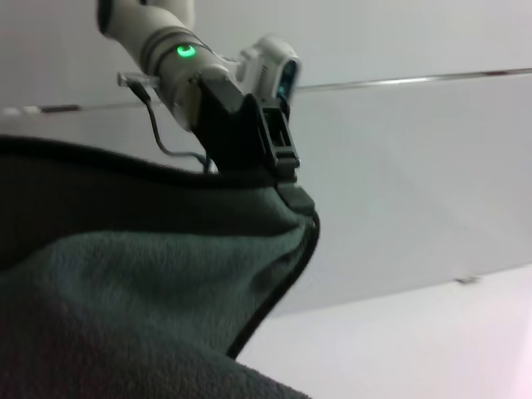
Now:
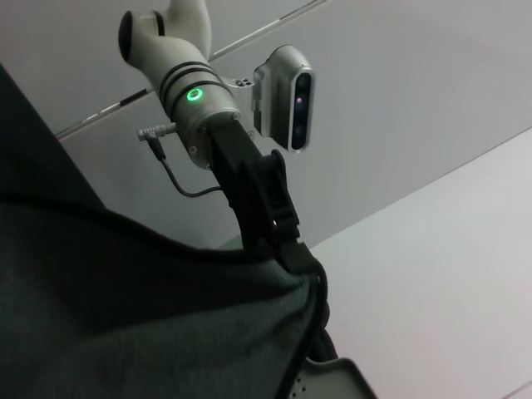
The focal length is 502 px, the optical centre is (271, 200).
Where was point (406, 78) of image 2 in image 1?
[340, 196]
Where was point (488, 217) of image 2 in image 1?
[377, 359]
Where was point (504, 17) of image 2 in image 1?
[442, 172]
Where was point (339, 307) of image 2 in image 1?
out of view
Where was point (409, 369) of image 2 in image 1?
out of view
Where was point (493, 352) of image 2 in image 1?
out of view
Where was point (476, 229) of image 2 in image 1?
[363, 368]
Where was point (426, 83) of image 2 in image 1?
[357, 207]
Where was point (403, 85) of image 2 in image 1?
[335, 201]
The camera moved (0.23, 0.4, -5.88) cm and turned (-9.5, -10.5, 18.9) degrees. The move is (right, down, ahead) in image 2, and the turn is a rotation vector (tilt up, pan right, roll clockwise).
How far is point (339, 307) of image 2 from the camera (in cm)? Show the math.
In image 1: out of view, so can't triangulate
Estimated depth: about 78.0 cm
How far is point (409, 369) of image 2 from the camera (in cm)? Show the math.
In image 1: out of view, so can't triangulate
Estimated depth: about 68.6 cm
